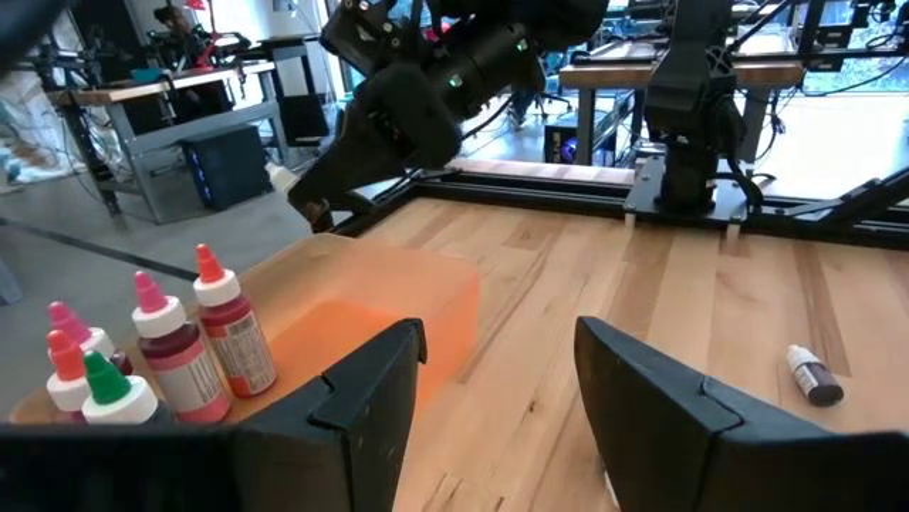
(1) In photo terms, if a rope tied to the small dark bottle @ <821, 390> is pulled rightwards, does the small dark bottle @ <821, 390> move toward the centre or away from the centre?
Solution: away from the centre
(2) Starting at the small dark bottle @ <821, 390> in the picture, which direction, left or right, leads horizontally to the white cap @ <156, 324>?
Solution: left
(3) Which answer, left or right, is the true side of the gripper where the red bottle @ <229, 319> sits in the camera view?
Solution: left
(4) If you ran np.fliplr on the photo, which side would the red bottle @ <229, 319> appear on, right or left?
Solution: right
